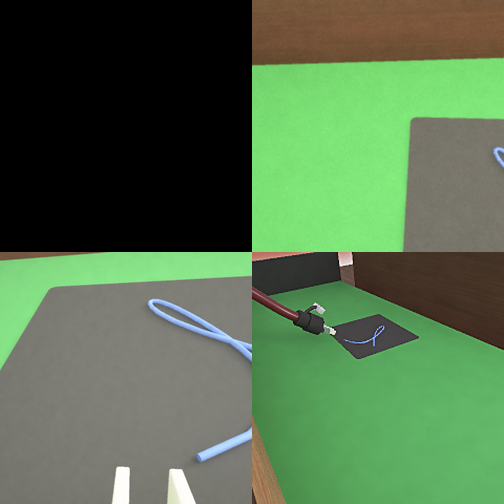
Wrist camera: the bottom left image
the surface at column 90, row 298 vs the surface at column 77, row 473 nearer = The surface at column 77, row 473.
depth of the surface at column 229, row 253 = 18 inches.
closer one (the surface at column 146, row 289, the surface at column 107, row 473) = The surface at column 107, row 473.
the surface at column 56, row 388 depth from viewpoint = 8 inches.
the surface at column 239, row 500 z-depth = 5 inches.
